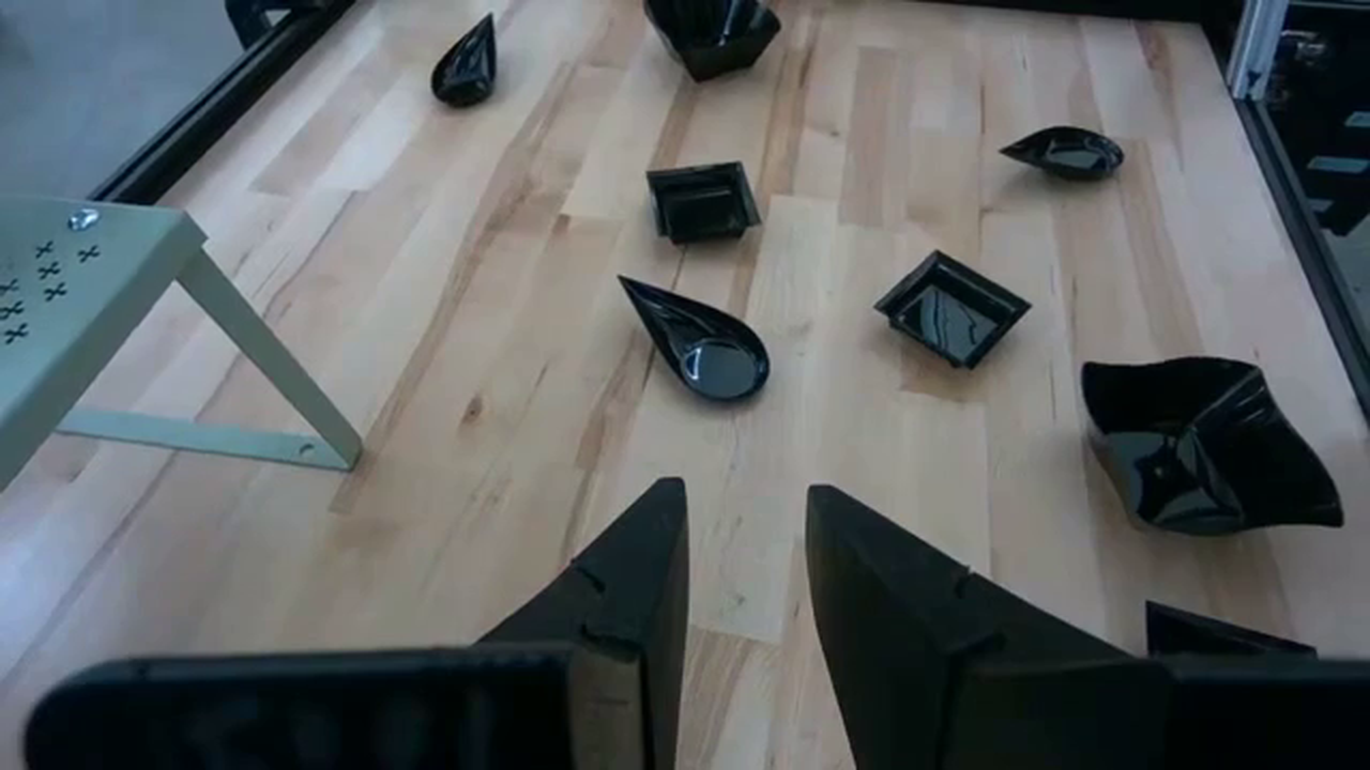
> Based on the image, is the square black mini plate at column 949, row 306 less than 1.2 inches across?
No
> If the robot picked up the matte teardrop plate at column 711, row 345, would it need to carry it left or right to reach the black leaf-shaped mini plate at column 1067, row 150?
Right
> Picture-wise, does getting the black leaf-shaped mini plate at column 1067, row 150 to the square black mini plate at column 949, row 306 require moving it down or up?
Down
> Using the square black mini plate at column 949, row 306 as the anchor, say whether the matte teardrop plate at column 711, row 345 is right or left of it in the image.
Left
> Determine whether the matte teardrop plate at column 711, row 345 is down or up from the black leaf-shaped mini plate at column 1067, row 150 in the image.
Down
